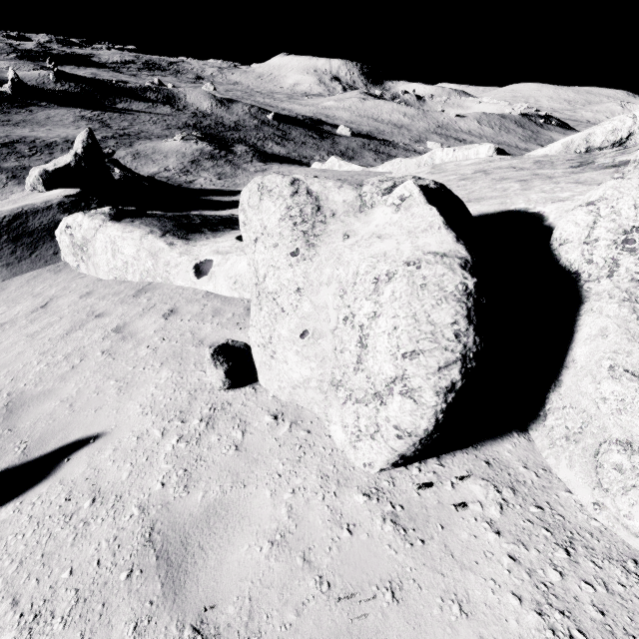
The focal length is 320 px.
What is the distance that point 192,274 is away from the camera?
8492mm

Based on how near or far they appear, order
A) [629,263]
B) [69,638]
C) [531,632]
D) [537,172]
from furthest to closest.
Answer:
1. [537,172]
2. [629,263]
3. [69,638]
4. [531,632]

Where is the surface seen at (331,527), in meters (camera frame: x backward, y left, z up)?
(-2.43, -0.09, -1.58)

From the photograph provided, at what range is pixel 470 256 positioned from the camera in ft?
7.93

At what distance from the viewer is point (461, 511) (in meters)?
2.34

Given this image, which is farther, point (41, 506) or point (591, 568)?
point (41, 506)

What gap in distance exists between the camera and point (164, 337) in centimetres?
605

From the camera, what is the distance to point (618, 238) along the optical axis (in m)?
2.78

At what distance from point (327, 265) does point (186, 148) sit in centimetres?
5487

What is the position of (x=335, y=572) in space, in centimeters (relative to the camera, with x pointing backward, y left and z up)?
(-217, -11, -172)

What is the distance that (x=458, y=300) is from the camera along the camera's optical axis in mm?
2201

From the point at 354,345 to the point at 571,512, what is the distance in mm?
1878

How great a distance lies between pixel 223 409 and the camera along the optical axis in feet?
12.7

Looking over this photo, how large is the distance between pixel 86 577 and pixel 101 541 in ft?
0.87

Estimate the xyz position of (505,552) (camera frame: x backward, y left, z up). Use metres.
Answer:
(-2.08, -1.21, -1.52)

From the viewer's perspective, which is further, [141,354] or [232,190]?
[232,190]

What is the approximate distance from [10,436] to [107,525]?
2.81 metres

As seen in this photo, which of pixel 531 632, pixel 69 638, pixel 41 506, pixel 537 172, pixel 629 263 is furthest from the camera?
pixel 537 172

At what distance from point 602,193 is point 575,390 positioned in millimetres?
1884

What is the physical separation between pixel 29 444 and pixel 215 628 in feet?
12.3

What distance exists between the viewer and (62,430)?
13.9ft

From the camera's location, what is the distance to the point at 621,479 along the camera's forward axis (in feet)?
6.57

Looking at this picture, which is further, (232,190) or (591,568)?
(232,190)
